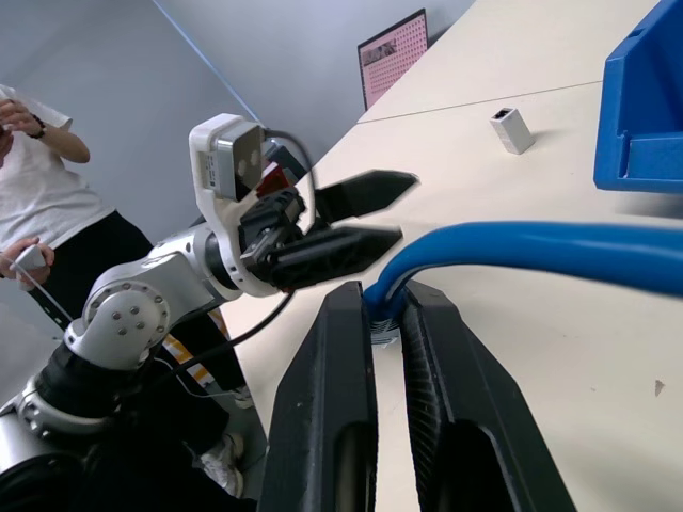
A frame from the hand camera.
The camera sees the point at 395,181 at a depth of 285 millimetres.
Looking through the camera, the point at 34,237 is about 1094 millimetres away.
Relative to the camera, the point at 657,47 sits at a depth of 208 millimetres.
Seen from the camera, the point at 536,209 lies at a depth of 287 millimetres.
